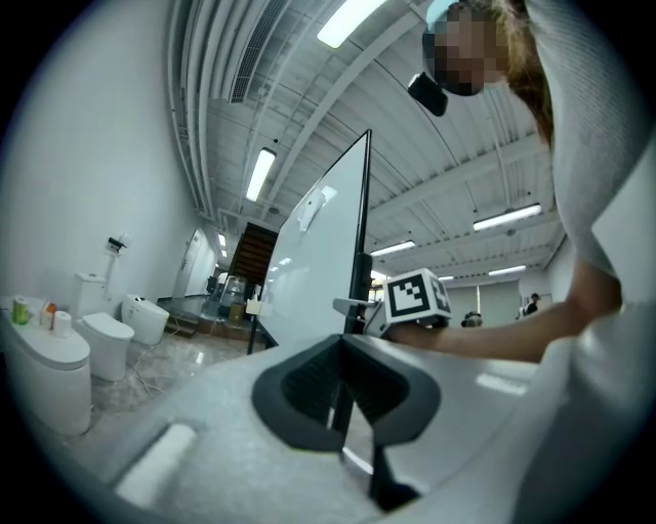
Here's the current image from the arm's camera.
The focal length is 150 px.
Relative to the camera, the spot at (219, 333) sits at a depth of 2.26 meters.
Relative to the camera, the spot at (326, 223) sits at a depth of 0.50 meters.
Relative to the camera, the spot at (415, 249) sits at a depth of 3.49 meters.
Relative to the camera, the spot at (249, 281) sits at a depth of 3.52 meters.
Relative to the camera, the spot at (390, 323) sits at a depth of 0.17 meters.
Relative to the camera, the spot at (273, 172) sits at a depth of 2.02 meters.
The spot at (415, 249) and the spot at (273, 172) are 3.41 meters apart.
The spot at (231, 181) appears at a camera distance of 2.24 meters.
